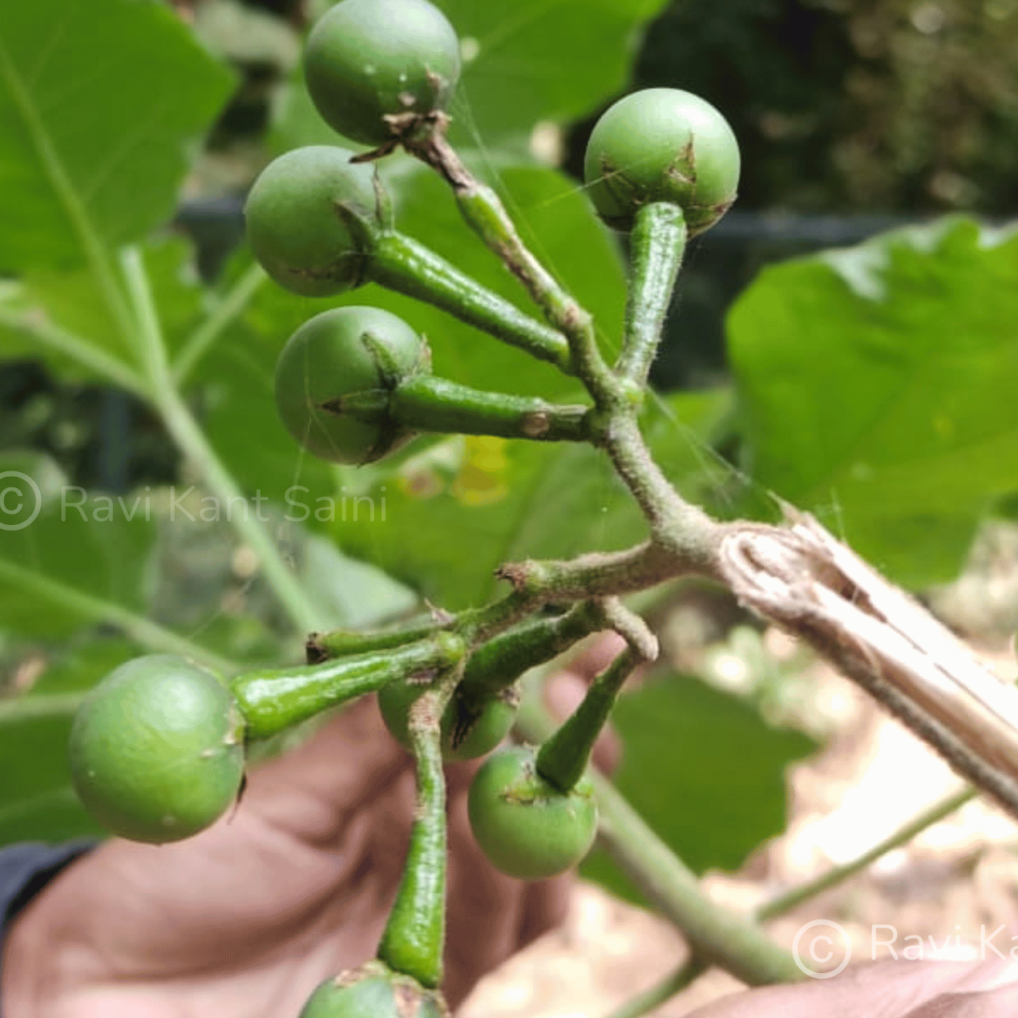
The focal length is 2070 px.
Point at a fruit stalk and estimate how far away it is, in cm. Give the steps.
Location: (422, 856)
Endpoints: (413, 978), (435, 683)
Size in pixels = √((435 − 413)² + (978 − 683)²) = 296 px
True size ≈ 2.2 cm
Distance = focal length × true size ÷ size in pixels = 2070 × 2.2 ÷ 296 = 15.4 cm
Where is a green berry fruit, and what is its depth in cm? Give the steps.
Location: (156, 750)
Endpoints: (143, 840), (169, 657)
Size in pixels = √((169 − 143)² + (840 − 657)²) = 185 px
True size ≈ 1.3 cm
Distance = focal length × true size ÷ size in pixels = 2070 × 1.3 ÷ 185 = 14.5 cm
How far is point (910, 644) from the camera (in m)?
0.146
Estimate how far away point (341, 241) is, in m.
0.157
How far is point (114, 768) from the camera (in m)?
0.151
